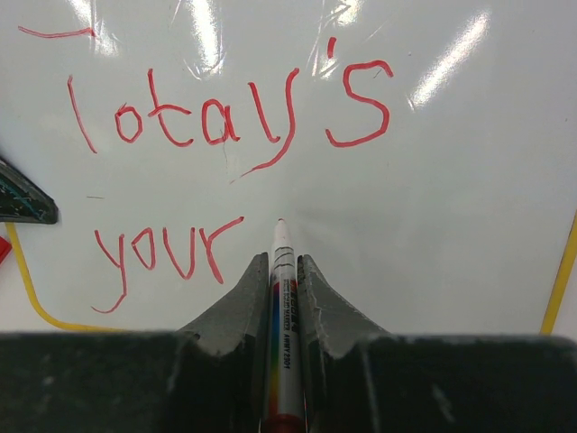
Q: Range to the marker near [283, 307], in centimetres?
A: 11.4 cm
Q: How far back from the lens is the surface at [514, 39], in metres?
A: 0.178 m
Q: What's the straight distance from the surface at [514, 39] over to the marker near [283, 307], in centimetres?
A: 16.4 cm
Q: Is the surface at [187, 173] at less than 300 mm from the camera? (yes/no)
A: Yes
